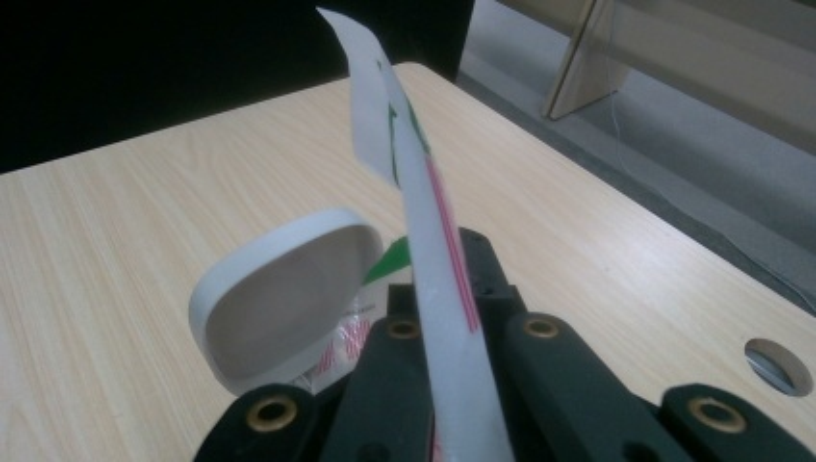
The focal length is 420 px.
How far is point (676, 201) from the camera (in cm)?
157.4
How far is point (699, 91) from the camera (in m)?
1.383
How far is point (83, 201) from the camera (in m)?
0.368
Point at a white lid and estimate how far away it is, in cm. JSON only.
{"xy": [278, 308], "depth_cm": 14.8}
